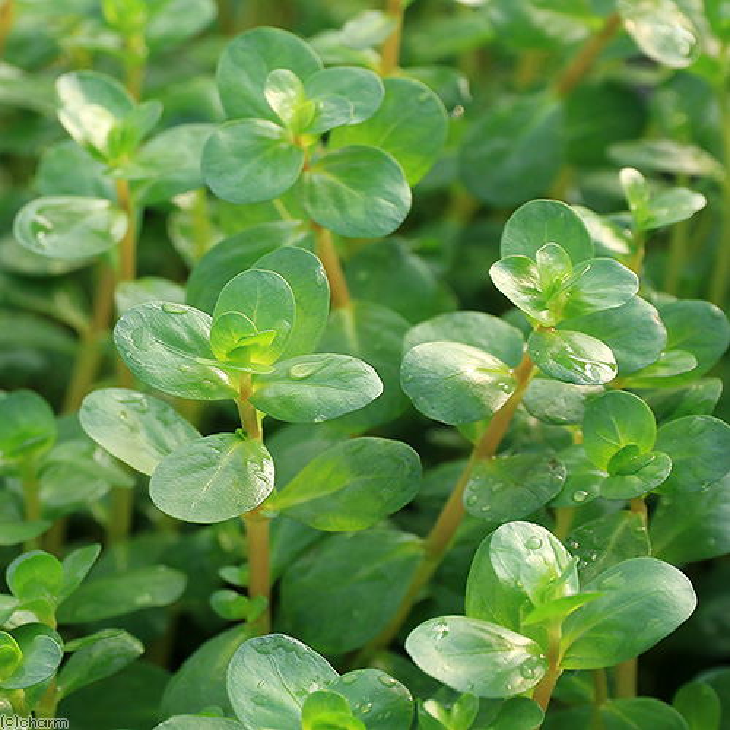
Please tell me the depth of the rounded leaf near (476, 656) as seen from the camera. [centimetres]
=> about 16.2 centimetres
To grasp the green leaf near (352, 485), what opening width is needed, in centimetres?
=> about 1.2 centimetres
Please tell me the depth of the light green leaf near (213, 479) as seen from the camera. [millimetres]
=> about 172 millimetres
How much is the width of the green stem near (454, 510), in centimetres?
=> about 0.3 centimetres
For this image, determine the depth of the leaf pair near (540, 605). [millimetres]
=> about 165 millimetres
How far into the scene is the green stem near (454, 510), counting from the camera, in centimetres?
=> about 19.9 centimetres
